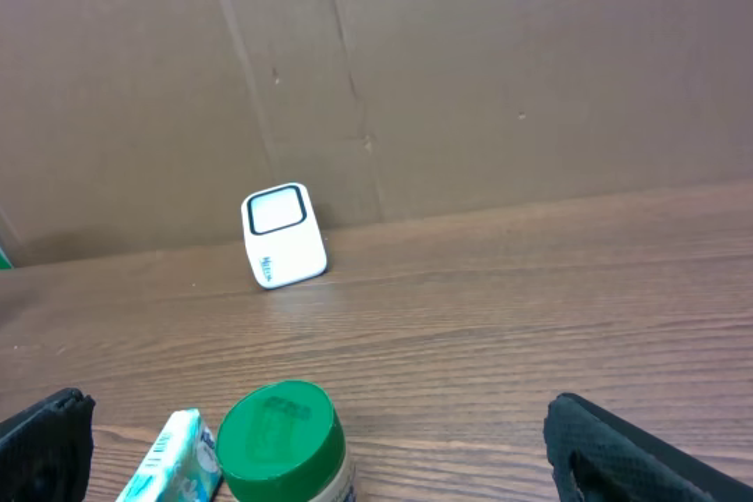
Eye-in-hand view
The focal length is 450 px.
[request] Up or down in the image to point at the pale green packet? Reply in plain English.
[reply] The gripper should go down.
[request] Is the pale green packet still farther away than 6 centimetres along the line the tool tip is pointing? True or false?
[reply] true
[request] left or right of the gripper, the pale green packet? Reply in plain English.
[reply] The pale green packet? left.
